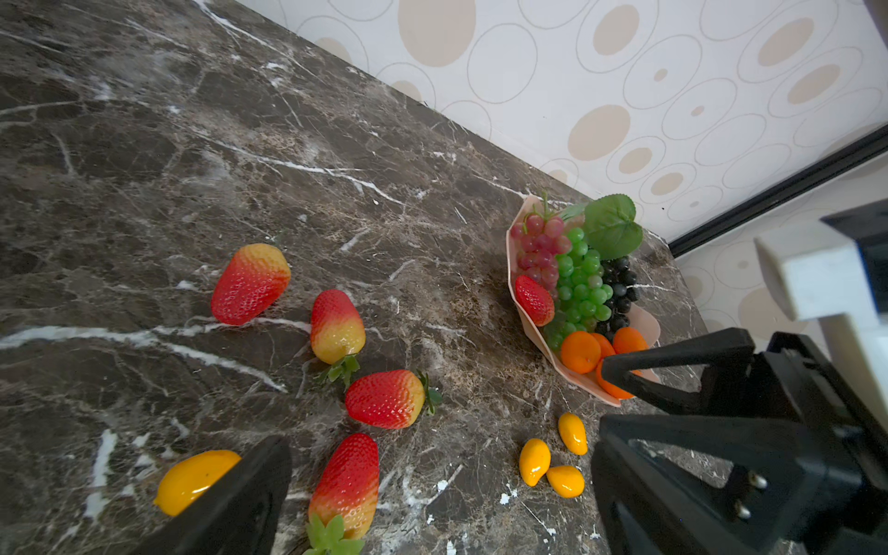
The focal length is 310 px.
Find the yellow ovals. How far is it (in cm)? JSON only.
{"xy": [533, 460], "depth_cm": 28.4}
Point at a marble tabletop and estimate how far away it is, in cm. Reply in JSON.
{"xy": [145, 167], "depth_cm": 24.3}
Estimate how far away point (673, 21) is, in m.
0.429
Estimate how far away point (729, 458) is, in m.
0.140
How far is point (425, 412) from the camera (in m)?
0.272
